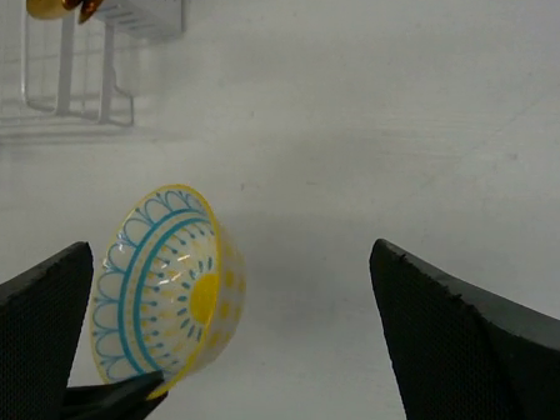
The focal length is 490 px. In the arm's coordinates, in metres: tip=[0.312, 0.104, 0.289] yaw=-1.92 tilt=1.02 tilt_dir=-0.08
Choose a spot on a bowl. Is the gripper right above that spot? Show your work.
Bowl: pixel (170, 284)
Where the gripper would land: (370, 228)
Offset right in the image ≈ -0.103 m
Offset up in the image ≈ -0.034 m
Image right, in the arm's axes = (cos(yaw), sin(yaw)) = (cos(-1.92), sin(-1.92)) = (-0.342, -0.940)
Image up, in the arm's axes = (-sin(yaw), cos(yaw)) = (0.940, -0.342)
Move = offset right × image right + offset up × image up = -0.103 × (-0.342, -0.940) + (-0.034) × (0.940, -0.342) = (0.003, 0.108) m
Goal = tip + move = (0.312, 0.104) + (0.003, 0.108) = (0.315, 0.212) m
Distance to move = √(0.003² + 0.108²) = 0.108 m
Lined up (within 0.02 m)? 0.108 ≥ 0.02, so no
